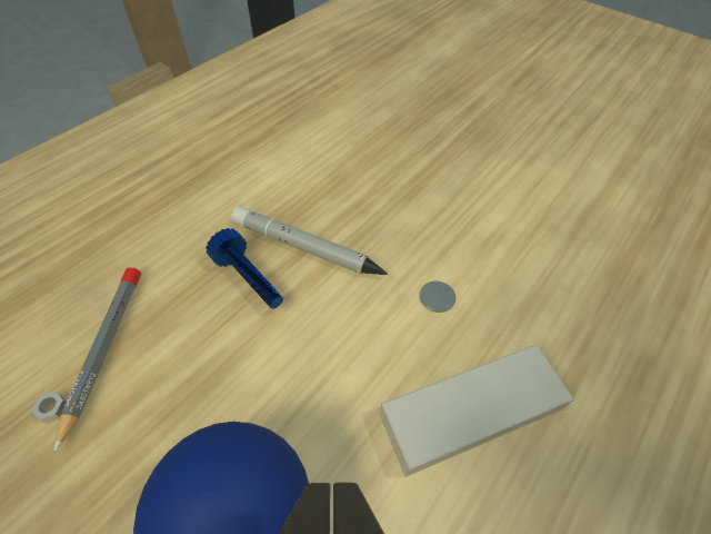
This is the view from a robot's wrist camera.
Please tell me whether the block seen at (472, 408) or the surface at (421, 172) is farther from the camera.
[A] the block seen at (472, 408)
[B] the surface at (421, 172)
B
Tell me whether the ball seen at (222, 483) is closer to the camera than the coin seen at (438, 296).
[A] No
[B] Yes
B
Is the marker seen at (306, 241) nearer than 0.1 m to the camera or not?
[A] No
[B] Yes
A
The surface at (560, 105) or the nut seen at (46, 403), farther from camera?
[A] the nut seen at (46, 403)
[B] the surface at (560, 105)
B
